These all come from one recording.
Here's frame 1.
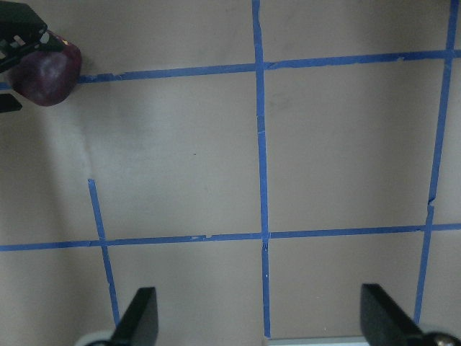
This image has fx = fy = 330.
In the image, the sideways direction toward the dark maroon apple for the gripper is left.
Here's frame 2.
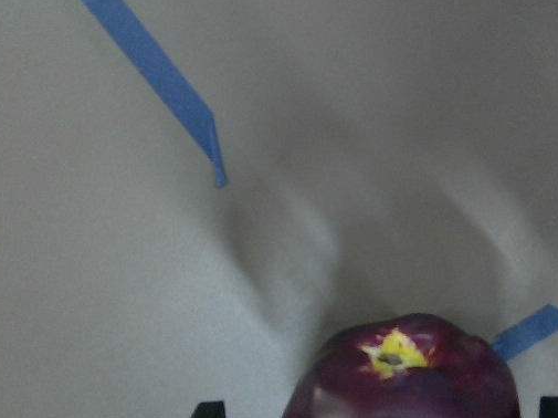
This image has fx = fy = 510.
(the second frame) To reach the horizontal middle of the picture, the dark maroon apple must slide left.
